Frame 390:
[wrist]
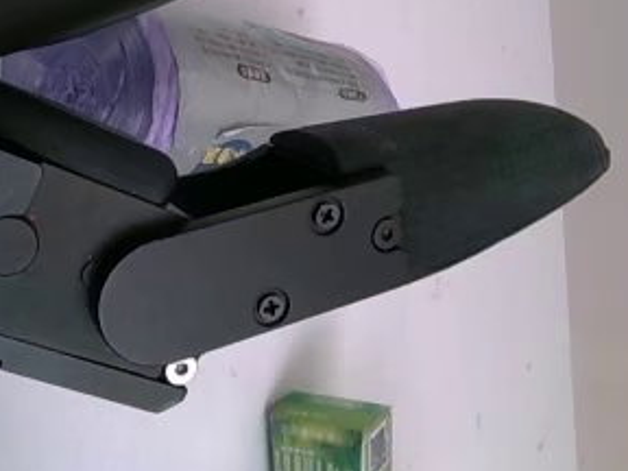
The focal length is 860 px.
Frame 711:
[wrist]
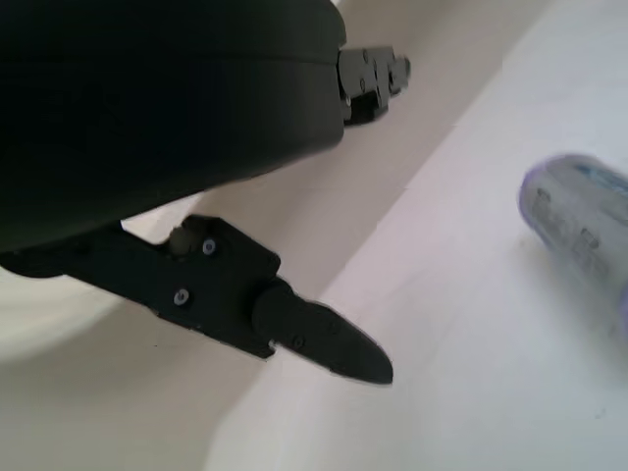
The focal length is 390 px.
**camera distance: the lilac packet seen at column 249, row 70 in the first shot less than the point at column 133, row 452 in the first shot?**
yep

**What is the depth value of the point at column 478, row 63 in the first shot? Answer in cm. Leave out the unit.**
39.9

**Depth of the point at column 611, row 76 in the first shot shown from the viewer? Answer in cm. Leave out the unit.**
47.9

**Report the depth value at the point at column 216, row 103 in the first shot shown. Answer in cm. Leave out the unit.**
17.6

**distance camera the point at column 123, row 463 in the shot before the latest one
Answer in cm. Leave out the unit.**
22.3

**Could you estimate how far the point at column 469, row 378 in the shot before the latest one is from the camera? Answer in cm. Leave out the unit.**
40.2

